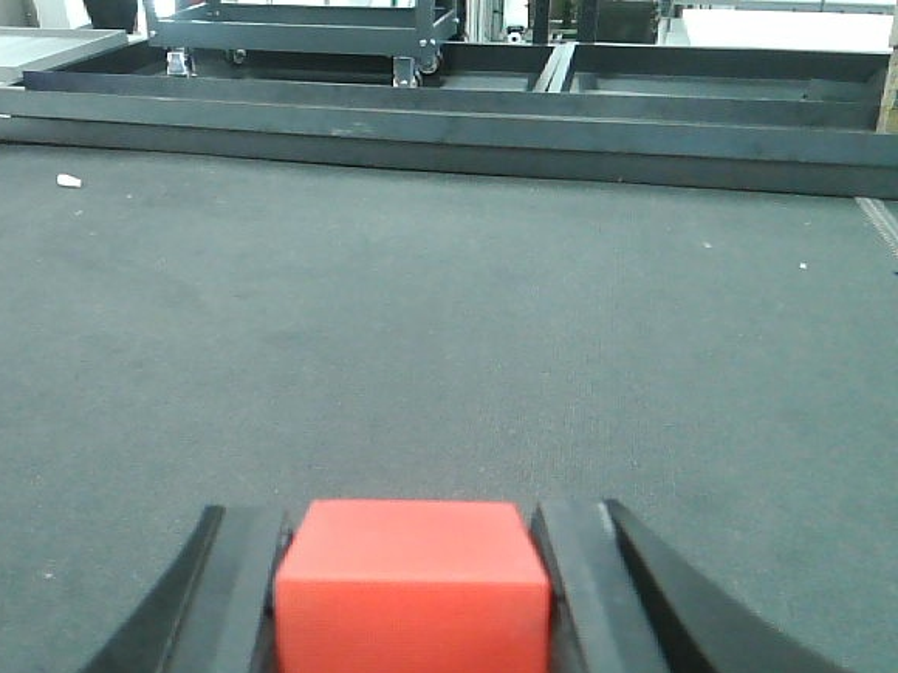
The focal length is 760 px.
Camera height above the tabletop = 35.3 centimetres
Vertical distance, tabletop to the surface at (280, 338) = 0.0 centimetres
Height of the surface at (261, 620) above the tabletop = 28.2 centimetres
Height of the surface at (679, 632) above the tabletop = 28.5 centimetres
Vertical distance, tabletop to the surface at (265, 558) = 28.0 centimetres
